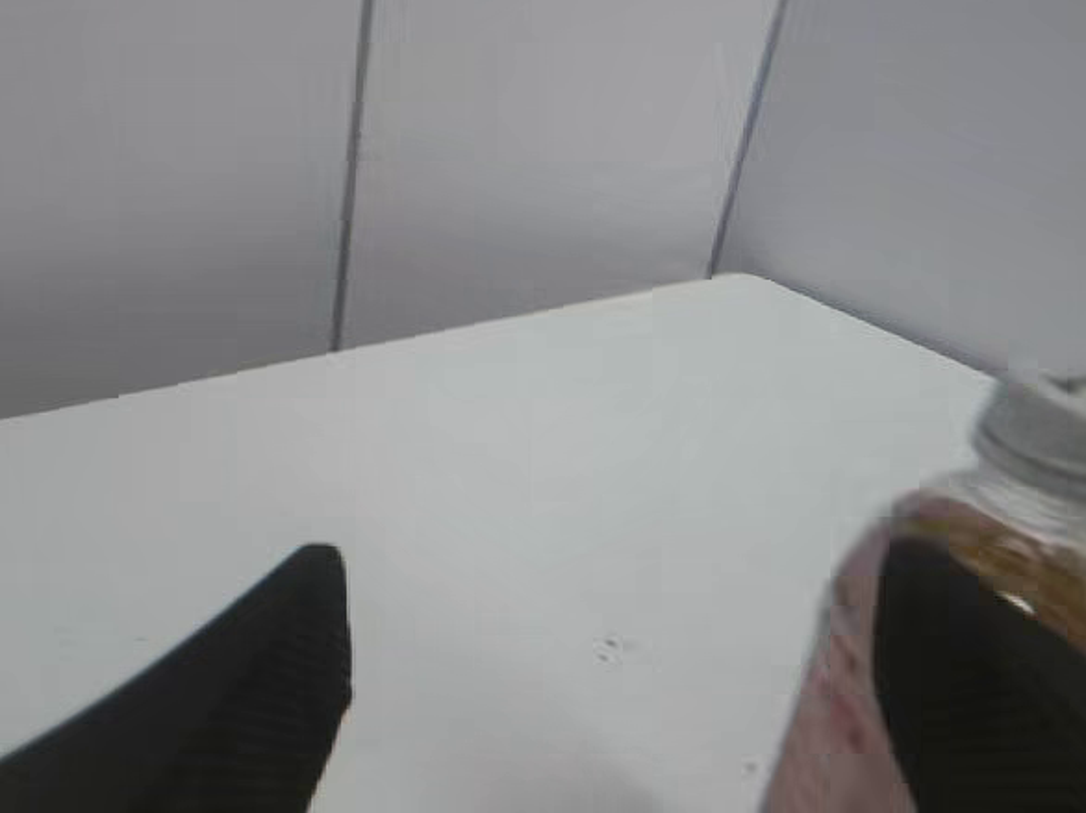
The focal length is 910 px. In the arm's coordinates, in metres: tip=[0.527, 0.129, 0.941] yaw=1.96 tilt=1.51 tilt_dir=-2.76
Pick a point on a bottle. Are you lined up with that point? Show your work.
Bottle: at (844, 667)
Going straight down, the gripper lands: below the image
Offset right in the image ≈ 0.056 m
Offset up in the image ≈ 0.046 m
Image right, in the arm's axes = (cos(yaw), sin(yaw)) = (cos(1.96), sin(1.96)) = (-0.379, 0.925)
Image up, in the arm's axes = (-sin(yaw), cos(yaw)) = (-0.925, -0.379)
Move = offset right * image right + offset up * image up = 0.056 * (-0.379, 0.925) + 0.046 * (-0.925, -0.379) = (-0.064, 0.034) m
Target = tip + move = (0.527, 0.129) + (-0.064, 0.034) = (0.463, 0.163) m
Length of the move = sqrt((-0.064)^2 + 0.034^2) = 0.072 m
Lined up (within 0.02 m)? 0.072 >= 0.02, so no
